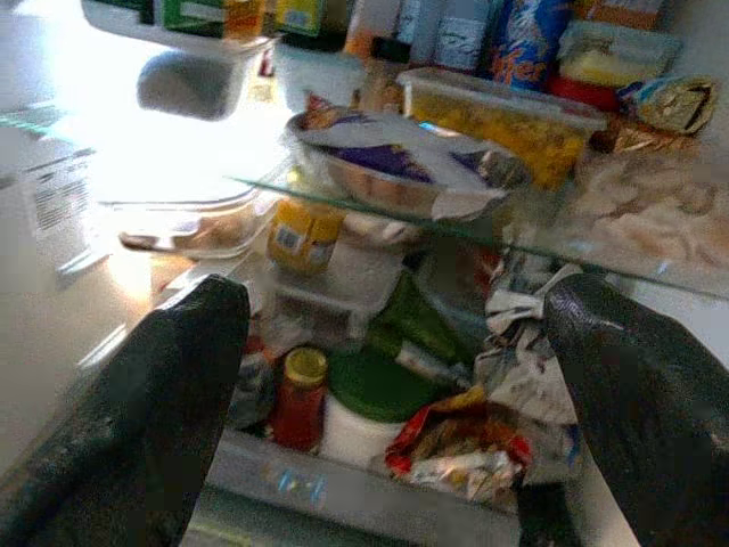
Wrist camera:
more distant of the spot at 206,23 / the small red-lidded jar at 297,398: the small red-lidded jar at 297,398
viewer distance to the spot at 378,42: 16.7 in
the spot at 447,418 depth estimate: 15.5 in
